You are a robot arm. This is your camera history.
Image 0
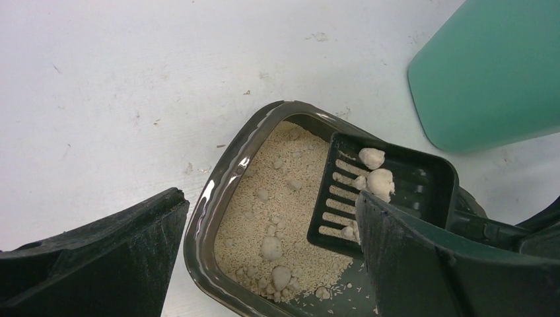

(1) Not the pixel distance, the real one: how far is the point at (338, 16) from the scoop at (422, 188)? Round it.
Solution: Estimated: 36cm.
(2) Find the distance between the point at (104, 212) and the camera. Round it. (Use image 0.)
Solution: It's 37cm away.
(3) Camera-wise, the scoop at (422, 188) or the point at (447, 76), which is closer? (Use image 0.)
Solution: The scoop at (422, 188) sits closer.
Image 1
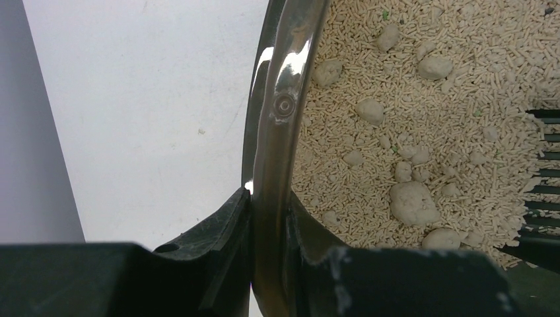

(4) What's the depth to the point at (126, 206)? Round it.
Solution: 36cm or so.
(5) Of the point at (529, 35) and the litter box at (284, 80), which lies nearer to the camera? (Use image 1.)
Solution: The closer one is the litter box at (284, 80).
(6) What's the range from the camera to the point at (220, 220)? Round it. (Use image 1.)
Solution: Close to 10cm.
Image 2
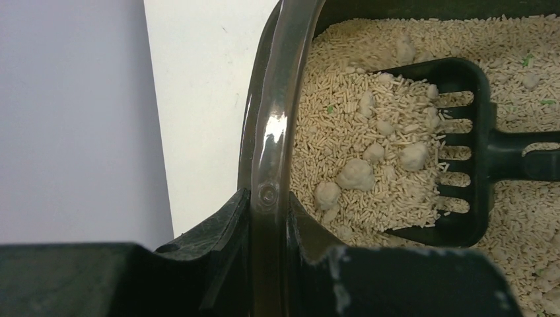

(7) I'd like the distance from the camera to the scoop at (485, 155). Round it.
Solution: About 15cm.
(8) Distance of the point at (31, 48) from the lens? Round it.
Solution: Looks like 43cm.
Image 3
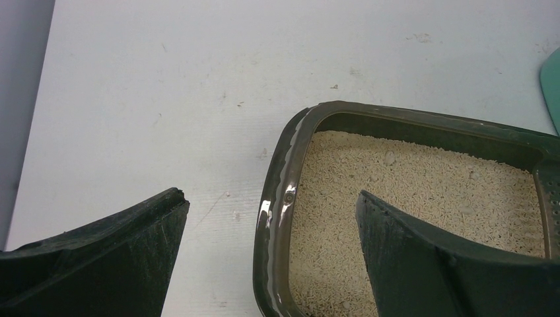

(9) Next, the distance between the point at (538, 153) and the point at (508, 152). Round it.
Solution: 3cm or so.
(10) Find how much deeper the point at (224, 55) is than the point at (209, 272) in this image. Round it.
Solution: It's 9cm deeper.
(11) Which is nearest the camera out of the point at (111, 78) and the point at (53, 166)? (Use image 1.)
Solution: That would be the point at (111, 78).
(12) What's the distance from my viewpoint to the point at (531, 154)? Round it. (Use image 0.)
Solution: 48cm.
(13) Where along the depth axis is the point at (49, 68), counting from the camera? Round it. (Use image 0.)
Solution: Maybe 40cm.
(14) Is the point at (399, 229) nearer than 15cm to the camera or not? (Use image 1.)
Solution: No
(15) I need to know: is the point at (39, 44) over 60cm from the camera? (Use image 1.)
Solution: No
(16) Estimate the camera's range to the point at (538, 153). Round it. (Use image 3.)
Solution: It's 30cm away.
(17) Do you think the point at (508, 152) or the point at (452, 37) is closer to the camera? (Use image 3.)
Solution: The point at (508, 152) is closer to the camera.
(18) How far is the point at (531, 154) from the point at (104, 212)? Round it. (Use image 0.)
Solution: Close to 68cm.
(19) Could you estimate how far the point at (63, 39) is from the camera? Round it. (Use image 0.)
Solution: Roughly 41cm.
